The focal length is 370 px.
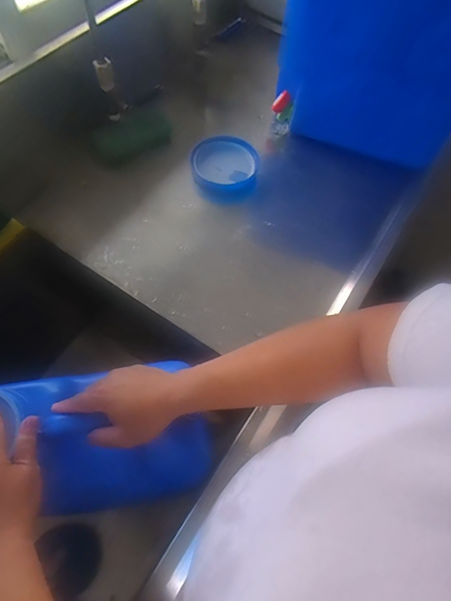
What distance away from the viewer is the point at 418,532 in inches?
6.14

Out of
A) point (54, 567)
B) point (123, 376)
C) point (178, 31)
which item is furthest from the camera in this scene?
point (178, 31)

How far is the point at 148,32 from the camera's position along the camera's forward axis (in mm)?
756

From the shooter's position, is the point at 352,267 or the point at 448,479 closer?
the point at 448,479

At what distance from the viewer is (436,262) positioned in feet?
4.232

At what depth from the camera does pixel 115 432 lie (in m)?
0.389

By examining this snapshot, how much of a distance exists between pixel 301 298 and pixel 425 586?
17.34 inches

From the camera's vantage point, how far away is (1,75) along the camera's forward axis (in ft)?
1.950

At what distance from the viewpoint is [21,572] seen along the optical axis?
12.14 inches

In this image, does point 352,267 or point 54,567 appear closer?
point 352,267

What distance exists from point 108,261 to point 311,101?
1.822 ft

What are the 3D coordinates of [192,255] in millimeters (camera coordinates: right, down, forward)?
(-54, -72, 594)

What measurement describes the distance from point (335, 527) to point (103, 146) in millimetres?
693

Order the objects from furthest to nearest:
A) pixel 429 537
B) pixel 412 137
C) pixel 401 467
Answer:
pixel 412 137, pixel 401 467, pixel 429 537

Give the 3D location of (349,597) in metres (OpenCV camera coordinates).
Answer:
(0.053, 0.126, 0.157)

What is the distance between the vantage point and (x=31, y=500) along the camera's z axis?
1.212 ft

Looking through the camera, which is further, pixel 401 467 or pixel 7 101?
pixel 7 101

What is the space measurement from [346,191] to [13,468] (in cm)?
65.4

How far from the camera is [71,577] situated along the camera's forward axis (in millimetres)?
679

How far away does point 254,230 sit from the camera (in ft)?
2.057

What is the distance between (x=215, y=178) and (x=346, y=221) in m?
0.244

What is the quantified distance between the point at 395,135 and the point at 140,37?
1.969 ft

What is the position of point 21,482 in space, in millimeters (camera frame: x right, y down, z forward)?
(-206, 183, 372)
